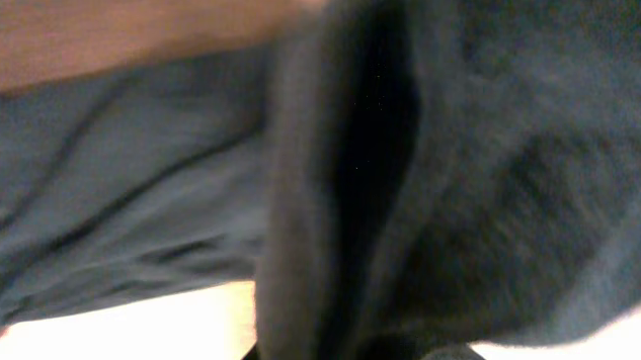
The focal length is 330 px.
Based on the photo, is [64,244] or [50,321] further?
[50,321]

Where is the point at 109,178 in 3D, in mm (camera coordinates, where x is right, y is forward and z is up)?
(-146, 225, 1)

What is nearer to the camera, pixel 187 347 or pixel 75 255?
pixel 75 255

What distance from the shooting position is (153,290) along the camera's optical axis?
269 millimetres

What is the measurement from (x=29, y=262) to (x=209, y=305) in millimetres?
139

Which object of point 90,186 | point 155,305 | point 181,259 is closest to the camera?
point 90,186

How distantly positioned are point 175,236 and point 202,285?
0.055 meters

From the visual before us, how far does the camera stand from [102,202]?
0.754 feet

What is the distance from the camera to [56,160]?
8.78 inches

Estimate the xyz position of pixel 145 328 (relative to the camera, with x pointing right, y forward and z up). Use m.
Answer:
(-0.154, 0.285, -0.130)

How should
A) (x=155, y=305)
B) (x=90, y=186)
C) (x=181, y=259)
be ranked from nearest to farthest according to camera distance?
(x=90, y=186) → (x=181, y=259) → (x=155, y=305)

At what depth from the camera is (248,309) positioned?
0.271 metres

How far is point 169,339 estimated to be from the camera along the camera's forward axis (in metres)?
0.288

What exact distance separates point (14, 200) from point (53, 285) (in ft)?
0.258

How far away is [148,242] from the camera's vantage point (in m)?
0.236

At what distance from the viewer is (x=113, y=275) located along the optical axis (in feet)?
0.855

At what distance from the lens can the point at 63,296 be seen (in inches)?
10.61

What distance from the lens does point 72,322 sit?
285 millimetres

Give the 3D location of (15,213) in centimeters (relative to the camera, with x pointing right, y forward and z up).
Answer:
(-22.0, 23.3, -2.4)

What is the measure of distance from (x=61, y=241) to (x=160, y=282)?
78 millimetres

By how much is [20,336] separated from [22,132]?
199 millimetres

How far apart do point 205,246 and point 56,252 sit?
11.5 cm
